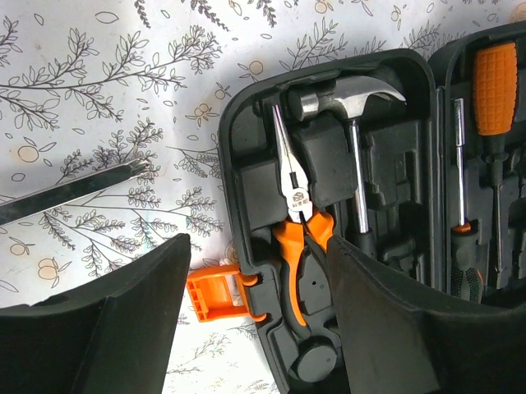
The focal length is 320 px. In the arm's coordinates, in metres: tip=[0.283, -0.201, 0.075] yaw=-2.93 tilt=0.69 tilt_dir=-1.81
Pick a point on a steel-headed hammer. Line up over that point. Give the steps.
Steel-headed hammer: pixel (343, 96)
Where the gripper would land: (235, 218)
Offset right in the picture ≈ 0.067 m
Offset up in the picture ≈ 0.068 m
Picture right, in the arm's axes = (cos(yaw), sin(yaw)) = (cos(-2.93), sin(-2.93)) = (-0.978, -0.210)
Picture up, in the arm's axes = (-sin(yaw), cos(yaw)) = (0.210, -0.978)
Move = offset right * picture right + offset up * picture up = 0.067 * (-0.978, -0.210) + 0.068 * (0.210, -0.978) = (-0.051, -0.081) m
New position = tip + move = (0.283, -0.201) + (-0.051, -0.081) = (0.232, -0.282) m
Distance to move = sqrt((-0.051)^2 + (-0.081)^2) = 0.096 m
Lined up to begin with (within 0.02 m)? 0.096 >= 0.02, so no
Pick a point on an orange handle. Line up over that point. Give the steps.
Orange handle: pixel (496, 61)
Where the gripper would land: (235, 218)
Offset right in the picture ≈ 0.189 m
Offset up in the picture ≈ 0.094 m
Picture right, in the arm's axes = (cos(yaw), sin(yaw)) = (cos(-2.93), sin(-2.93)) = (-0.978, -0.210)
Picture up, in the arm's axes = (-sin(yaw), cos(yaw)) = (0.210, -0.978)
Move = offset right * picture right + offset up * picture up = 0.189 * (-0.978, -0.210) + 0.094 * (0.210, -0.978) = (-0.165, -0.132) m
New position = tip + move = (0.283, -0.201) + (-0.165, -0.132) = (0.118, -0.333) m
Distance to move = sqrt((-0.165)^2 + (-0.132)^2) = 0.211 m
Lined up to begin with (within 0.02 m)? 0.211 >= 0.02, so no
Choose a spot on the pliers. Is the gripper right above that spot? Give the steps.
Pliers: pixel (306, 222)
Where the gripper would land: (235, 218)
Offset right in the picture ≈ 0.048 m
Offset up in the picture ≈ -0.009 m
Picture right, in the arm's axes = (cos(yaw), sin(yaw)) = (cos(-2.93), sin(-2.93)) = (-0.978, -0.210)
Picture up, in the arm's axes = (-sin(yaw), cos(yaw)) = (0.210, -0.978)
Move = offset right * picture right + offset up * picture up = 0.048 * (-0.978, -0.210) + (-0.009) * (0.210, -0.978) = (-0.049, -0.001) m
New position = tip + move = (0.283, -0.201) + (-0.049, -0.001) = (0.234, -0.202) m
Distance to move = sqrt((-0.049)^2 + (-0.001)^2) = 0.049 m
Lined up (within 0.02 m)? 0.049 >= 0.02, so no
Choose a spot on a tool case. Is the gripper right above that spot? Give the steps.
Tool case: pixel (409, 171)
Where the gripper would land: (235, 218)
Offset right in the picture ≈ 0.127 m
Offset up in the picture ≈ 0.020 m
Picture right, in the arm's axes = (cos(yaw), sin(yaw)) = (cos(-2.93), sin(-2.93)) = (-0.978, -0.210)
Picture up, in the arm's axes = (-sin(yaw), cos(yaw)) = (0.210, -0.978)
Move = offset right * picture right + offset up * picture up = 0.127 * (-0.978, -0.210) + 0.020 * (0.210, -0.978) = (-0.120, -0.046) m
New position = tip + move = (0.283, -0.201) + (-0.120, -0.046) = (0.163, -0.247) m
Distance to move = sqrt((-0.120)^2 + (-0.046)^2) = 0.129 m
Lined up (within 0.02 m)? 0.129 >= 0.02, so no
